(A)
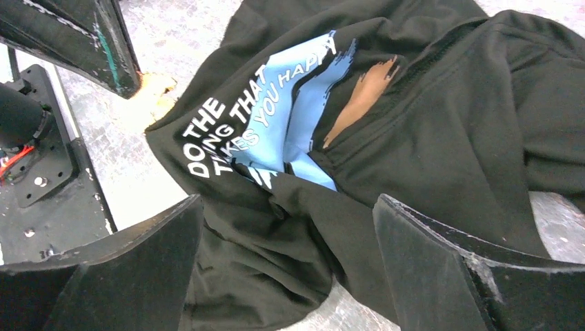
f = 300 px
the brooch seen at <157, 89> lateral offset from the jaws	Left 0.08 metres
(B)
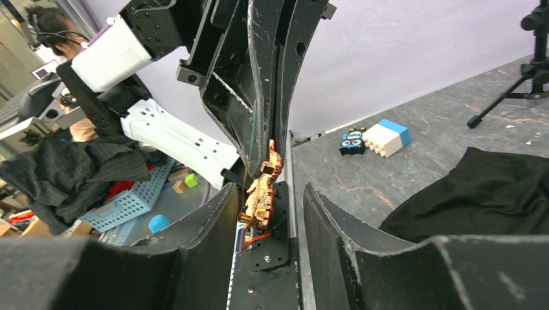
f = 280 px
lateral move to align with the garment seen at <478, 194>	Right 0.27 metres
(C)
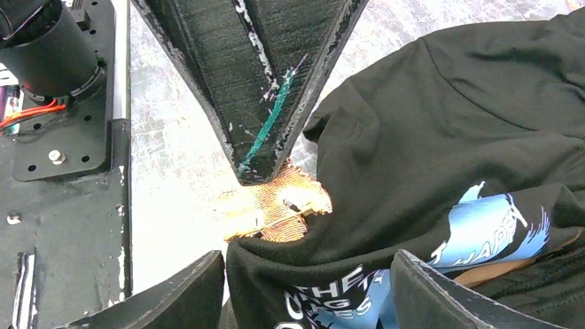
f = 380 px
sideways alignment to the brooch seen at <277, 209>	Left 0.01 metres
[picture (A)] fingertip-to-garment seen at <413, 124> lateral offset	Right 0.10 metres
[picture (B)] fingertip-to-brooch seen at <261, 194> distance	0.01 metres
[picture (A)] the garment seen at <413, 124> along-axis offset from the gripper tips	0.09 metres
